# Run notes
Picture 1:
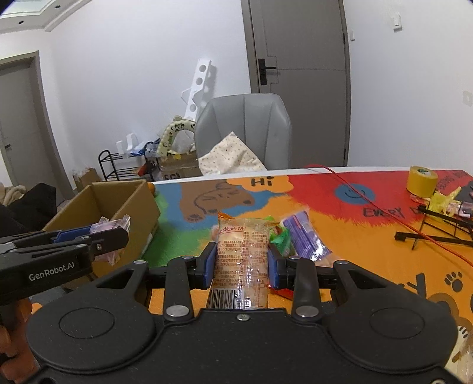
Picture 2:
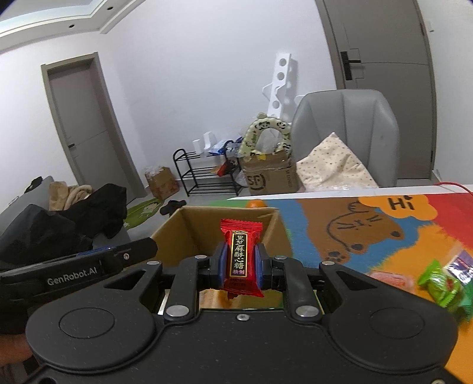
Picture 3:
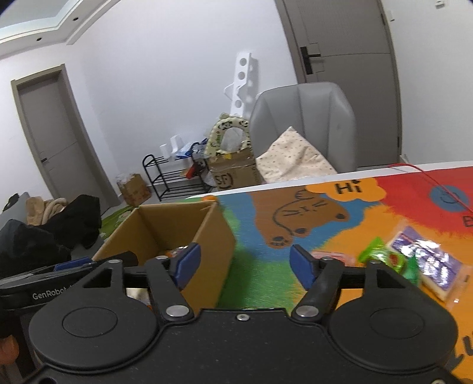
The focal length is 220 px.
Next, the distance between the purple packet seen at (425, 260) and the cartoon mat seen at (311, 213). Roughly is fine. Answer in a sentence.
The real-world distance between the purple packet seen at (425, 260) and the cartoon mat seen at (311, 213) is approximately 22 cm.
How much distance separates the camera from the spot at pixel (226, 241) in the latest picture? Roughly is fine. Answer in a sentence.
The spot at pixel (226, 241) in the latest picture sits 29 cm from the camera.
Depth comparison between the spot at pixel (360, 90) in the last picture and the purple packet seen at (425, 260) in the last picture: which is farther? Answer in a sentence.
Between the purple packet seen at (425, 260) in the last picture and the spot at pixel (360, 90) in the last picture, the one that lies farther from the camera is the spot at pixel (360, 90) in the last picture.
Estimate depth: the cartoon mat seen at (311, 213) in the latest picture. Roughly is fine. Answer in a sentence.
From where the picture was taken, the cartoon mat seen at (311, 213) in the latest picture is about 38 cm away.
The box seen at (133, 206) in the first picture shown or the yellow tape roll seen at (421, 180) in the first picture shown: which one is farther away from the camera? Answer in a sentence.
Ranking the box seen at (133, 206) in the first picture shown and the yellow tape roll seen at (421, 180) in the first picture shown by depth, the farther comes out as the yellow tape roll.
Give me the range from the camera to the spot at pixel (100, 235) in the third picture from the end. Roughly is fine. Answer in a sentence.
Along the camera's viewing axis, the spot at pixel (100, 235) in the third picture from the end is 14 cm out.
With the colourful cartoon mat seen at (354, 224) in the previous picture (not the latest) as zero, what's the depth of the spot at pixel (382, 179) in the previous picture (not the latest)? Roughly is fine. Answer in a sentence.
How much farther the spot at pixel (382, 179) in the previous picture (not the latest) is than the colourful cartoon mat seen at (354, 224) in the previous picture (not the latest) from the camera: 42 cm.
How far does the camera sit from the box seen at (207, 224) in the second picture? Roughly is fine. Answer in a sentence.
Relative to the camera, the box seen at (207, 224) in the second picture sits at a depth of 32 cm.
